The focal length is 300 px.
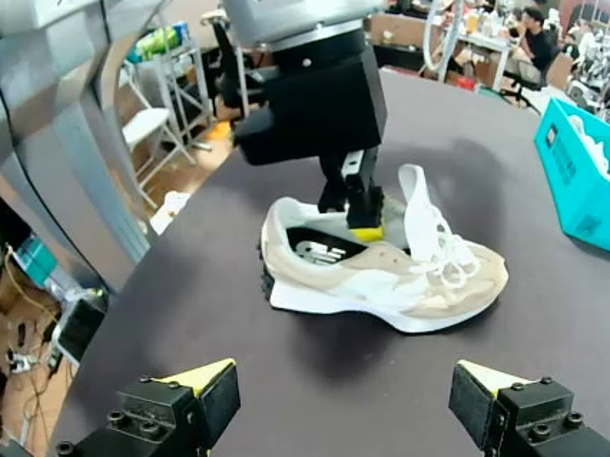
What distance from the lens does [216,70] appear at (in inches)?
76.96

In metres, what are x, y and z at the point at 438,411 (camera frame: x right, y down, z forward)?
(0.134, 0.189, 0.247)

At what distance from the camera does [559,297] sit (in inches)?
12.31

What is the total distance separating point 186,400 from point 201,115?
2389 millimetres

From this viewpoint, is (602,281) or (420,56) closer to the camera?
(602,281)

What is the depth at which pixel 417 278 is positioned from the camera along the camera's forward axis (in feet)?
0.913

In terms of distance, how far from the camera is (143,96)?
5.732 feet

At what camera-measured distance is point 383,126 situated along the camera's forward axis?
0.194 meters

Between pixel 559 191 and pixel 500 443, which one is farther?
pixel 559 191

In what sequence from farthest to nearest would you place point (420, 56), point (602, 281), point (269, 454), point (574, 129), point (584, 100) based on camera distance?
point (584, 100)
point (420, 56)
point (574, 129)
point (602, 281)
point (269, 454)

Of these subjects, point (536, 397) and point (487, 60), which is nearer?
point (536, 397)

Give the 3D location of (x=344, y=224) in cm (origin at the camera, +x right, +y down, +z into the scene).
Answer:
(4.3, -0.5, 33.2)

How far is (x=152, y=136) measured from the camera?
188.0cm

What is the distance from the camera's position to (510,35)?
1929 millimetres

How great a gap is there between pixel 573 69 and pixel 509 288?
5748mm

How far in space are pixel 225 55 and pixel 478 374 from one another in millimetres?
1867

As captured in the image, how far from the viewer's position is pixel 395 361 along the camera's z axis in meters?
0.291

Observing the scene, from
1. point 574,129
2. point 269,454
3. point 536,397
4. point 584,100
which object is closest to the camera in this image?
point 536,397

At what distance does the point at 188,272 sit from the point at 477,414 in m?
0.385

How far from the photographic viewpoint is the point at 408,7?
2.107 metres

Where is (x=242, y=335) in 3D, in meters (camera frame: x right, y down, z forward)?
(-0.074, 0.121, 0.326)

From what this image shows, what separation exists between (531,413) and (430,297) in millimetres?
259

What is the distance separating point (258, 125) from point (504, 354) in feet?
1.161
